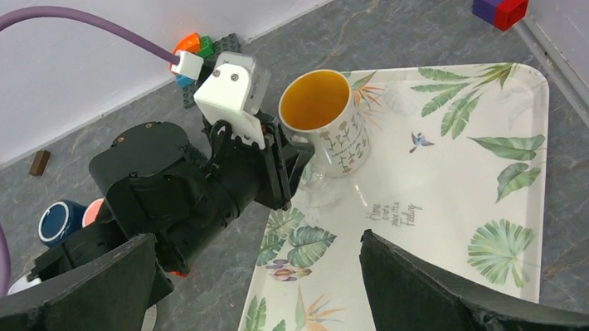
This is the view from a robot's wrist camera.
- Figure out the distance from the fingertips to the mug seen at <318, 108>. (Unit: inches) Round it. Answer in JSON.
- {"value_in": 13}
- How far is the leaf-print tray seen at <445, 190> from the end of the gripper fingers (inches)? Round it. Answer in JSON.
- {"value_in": 14}
